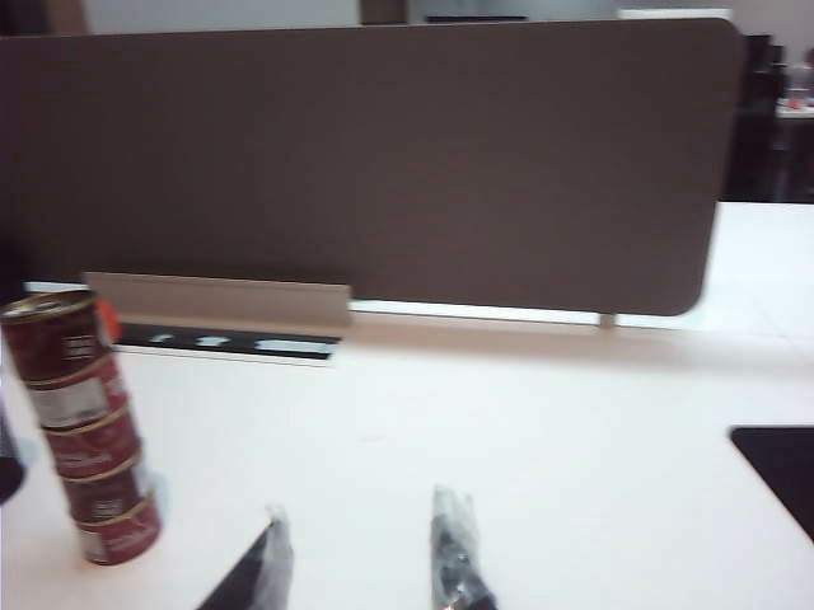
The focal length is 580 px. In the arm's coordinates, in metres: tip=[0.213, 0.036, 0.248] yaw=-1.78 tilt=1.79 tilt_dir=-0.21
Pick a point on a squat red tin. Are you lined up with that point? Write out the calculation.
Squat red tin: at (55, 336)
Where the gripper would land if it went straight down: below the picture
Offset right in the picture ≈ -0.199 m
Offset up in the picture ≈ 0.221 m
Picture right, in the arm's axes = (cos(yaw), sin(yaw)) = (cos(-1.78), sin(-1.78)) = (-0.208, -0.978)
Picture up, in the arm's axes = (-sin(yaw), cos(yaw)) = (0.978, -0.208)
Move = offset right · picture right + offset up · picture up = -0.199 · (-0.208, -0.978) + 0.221 · (0.978, -0.208) = (0.258, 0.149) m
New position = tip + move = (0.213, 0.036) + (0.258, 0.149) = (0.471, 0.185) m
Length of the move = √(0.258² + 0.149²) = 0.298 m
Lined up (within 0.02 m)? 0.298 ≥ 0.02, so no
